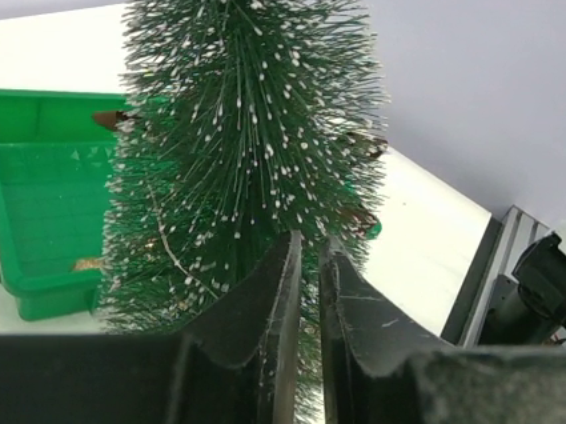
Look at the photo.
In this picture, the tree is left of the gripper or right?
left
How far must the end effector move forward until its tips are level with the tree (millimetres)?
22
